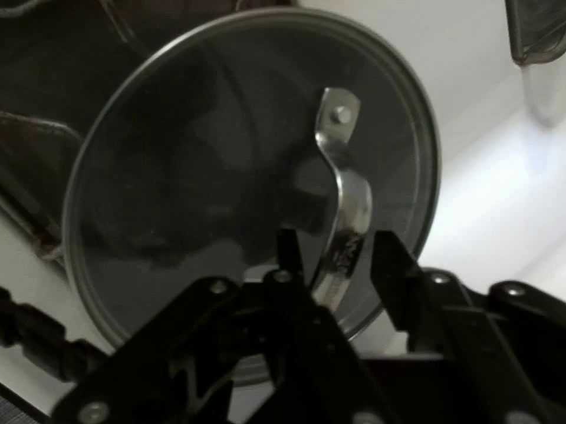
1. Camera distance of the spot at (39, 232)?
approximately 25.7cm
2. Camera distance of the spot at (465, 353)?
approximately 9.0cm
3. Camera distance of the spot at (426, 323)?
approximately 11.6cm
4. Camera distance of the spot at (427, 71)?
approximately 34.8cm
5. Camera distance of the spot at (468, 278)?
approximately 37.4cm
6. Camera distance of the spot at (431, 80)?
approximately 35.4cm
